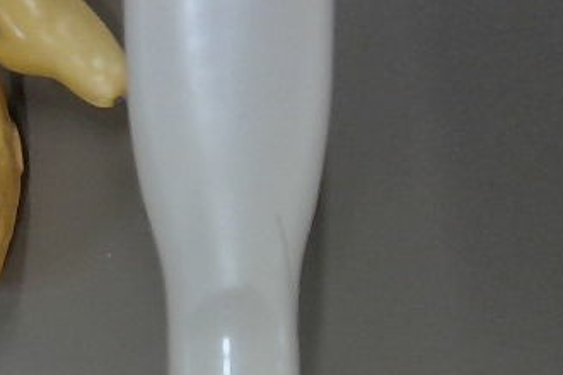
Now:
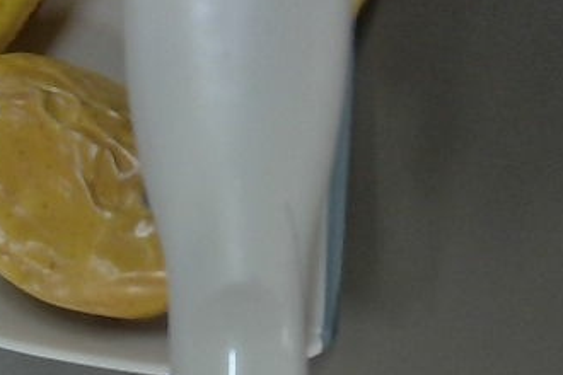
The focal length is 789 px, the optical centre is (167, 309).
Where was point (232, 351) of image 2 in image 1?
moved
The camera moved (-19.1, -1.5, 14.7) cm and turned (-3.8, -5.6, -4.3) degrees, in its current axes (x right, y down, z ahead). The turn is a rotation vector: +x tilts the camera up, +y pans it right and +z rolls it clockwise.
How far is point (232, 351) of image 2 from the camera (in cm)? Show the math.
Same point in image 1: it moved, so can't triangulate
Depth by eye ≈ 12.5 cm
